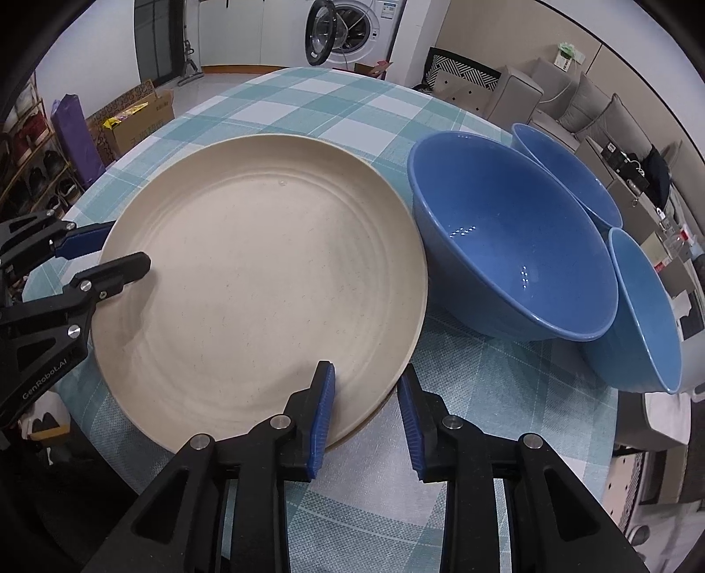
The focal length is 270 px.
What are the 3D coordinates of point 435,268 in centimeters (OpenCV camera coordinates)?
(3.5, -1.9, 13.4)

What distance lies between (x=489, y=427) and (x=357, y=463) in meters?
0.093

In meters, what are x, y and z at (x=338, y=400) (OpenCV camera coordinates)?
(-0.013, 0.046, 0.124)

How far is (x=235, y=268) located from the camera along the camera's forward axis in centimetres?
15.4

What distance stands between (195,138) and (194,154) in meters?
0.189

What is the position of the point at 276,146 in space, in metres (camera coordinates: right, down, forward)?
(-0.062, -0.110, 0.157)

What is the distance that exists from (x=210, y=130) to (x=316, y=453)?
0.384 meters

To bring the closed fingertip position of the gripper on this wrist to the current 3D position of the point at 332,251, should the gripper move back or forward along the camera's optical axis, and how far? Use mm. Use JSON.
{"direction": "forward", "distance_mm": 30}

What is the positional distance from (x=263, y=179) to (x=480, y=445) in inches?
7.70

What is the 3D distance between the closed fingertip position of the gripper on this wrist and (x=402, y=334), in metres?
0.028

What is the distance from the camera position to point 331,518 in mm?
119

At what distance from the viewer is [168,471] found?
0.048m

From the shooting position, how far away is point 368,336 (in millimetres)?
138

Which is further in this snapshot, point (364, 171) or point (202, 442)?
point (364, 171)

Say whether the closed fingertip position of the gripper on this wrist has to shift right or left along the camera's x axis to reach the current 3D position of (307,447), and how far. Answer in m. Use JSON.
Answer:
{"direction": "left", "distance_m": 0.018}

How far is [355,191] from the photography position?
0.160 metres

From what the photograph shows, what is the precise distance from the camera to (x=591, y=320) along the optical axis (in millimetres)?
122

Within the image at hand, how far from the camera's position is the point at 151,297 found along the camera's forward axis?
131mm

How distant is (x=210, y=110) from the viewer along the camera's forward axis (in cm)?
28.6

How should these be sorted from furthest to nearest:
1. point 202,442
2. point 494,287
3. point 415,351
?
point 415,351 > point 494,287 > point 202,442

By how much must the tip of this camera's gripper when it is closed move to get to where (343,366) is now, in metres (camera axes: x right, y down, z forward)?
(-0.013, -0.006, 0.005)

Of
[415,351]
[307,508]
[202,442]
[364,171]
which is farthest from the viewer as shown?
[415,351]

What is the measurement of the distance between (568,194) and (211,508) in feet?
0.932

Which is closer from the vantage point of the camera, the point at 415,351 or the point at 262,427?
the point at 262,427

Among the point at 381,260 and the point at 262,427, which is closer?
the point at 262,427

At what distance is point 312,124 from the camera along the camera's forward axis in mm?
287

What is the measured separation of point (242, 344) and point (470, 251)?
0.604 ft
